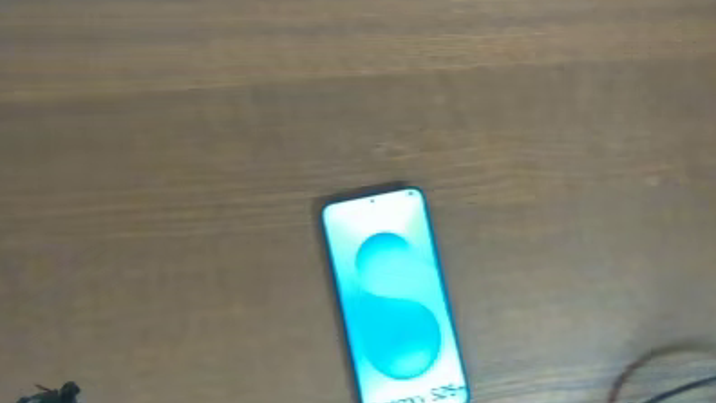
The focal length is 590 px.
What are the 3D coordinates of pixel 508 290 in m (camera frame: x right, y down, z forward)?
(0.111, 0.065, 0.429)

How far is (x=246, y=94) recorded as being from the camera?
1.393 ft

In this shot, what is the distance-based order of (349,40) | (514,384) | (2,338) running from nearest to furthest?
(2,338), (514,384), (349,40)

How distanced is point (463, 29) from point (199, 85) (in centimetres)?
20.5

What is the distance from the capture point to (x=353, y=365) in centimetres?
40.0

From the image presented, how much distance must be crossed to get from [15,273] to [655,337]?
1.499 feet

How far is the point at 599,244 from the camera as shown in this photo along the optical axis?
446 mm

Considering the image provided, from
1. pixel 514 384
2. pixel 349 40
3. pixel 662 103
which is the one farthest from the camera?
pixel 662 103

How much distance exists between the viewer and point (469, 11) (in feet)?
1.520

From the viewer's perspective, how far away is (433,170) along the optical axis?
43.6 centimetres

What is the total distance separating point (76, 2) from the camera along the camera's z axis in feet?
1.370

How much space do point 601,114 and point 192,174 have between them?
1.038 ft

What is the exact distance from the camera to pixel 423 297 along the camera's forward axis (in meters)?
0.409

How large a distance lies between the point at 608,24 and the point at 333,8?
0.225 m

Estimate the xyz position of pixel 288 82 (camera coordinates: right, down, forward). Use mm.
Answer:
(-51, -86, 431)

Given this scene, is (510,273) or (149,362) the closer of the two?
(149,362)

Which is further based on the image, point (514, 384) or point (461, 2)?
point (461, 2)

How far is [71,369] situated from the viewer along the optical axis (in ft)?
1.231

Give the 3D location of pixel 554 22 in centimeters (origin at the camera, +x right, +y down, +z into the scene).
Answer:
(15.7, -14.3, 47.3)

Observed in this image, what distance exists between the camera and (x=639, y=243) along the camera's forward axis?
17.76 inches

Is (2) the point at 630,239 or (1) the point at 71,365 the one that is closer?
(1) the point at 71,365

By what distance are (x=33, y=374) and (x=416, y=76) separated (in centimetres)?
33.4

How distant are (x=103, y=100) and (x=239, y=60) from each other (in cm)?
9.7
